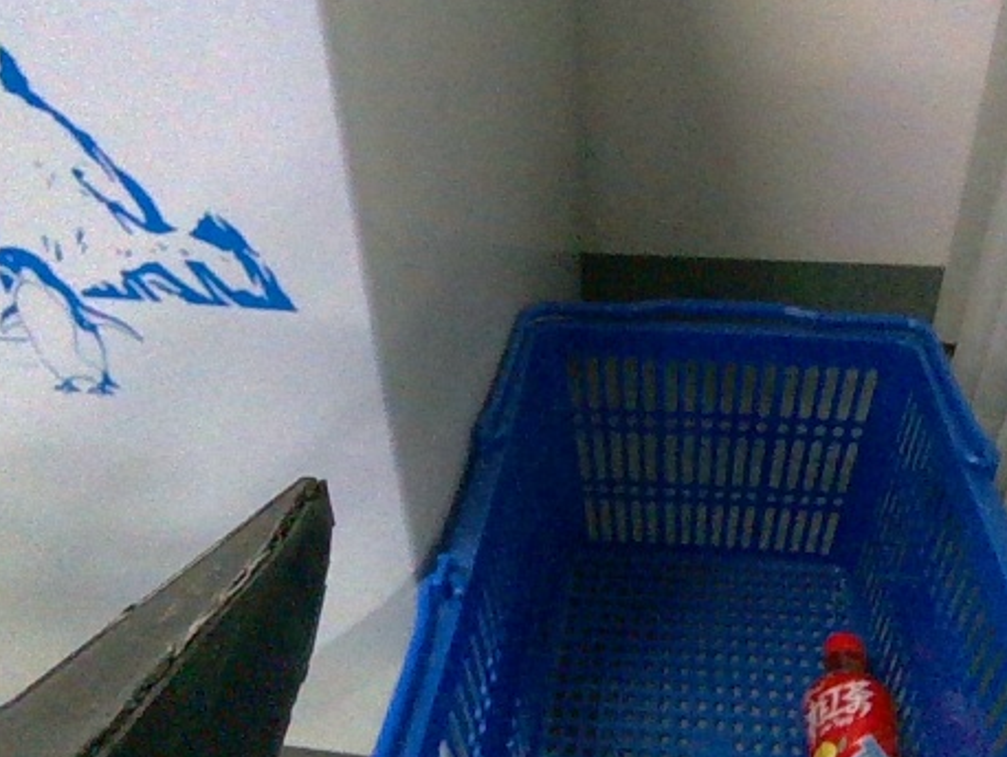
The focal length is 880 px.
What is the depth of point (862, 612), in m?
0.718
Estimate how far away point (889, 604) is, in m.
0.664
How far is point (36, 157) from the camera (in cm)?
35.1
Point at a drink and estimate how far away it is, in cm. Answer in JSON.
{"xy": [851, 738], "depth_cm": 60.2}
